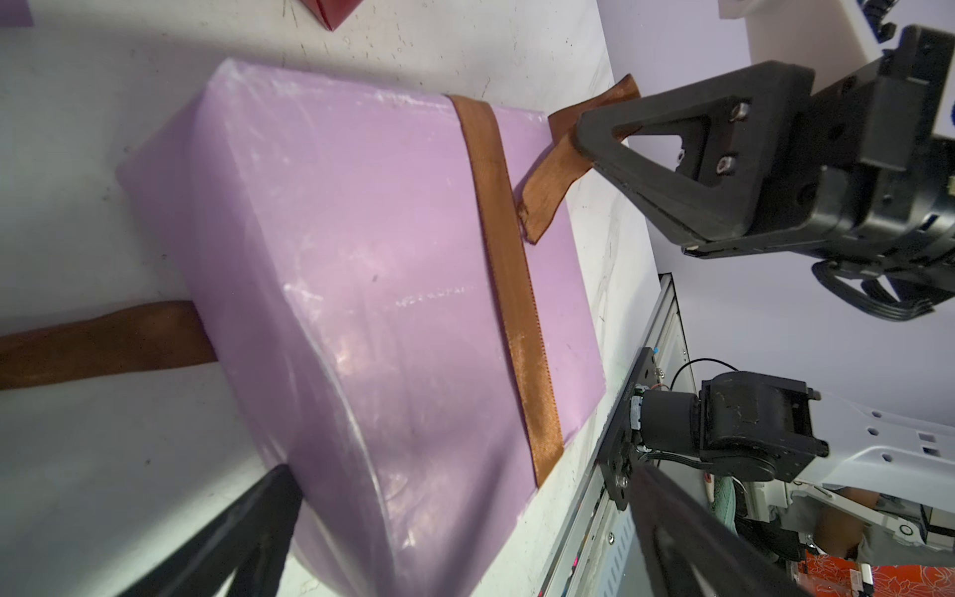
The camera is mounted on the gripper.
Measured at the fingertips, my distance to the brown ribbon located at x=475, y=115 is 11.5 cm.
